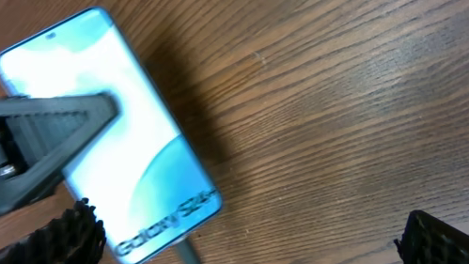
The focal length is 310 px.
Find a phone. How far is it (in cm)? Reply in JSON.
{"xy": [138, 174], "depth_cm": 18.9}
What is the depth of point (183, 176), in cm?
19.2
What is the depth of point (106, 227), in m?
0.18
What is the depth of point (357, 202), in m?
0.20
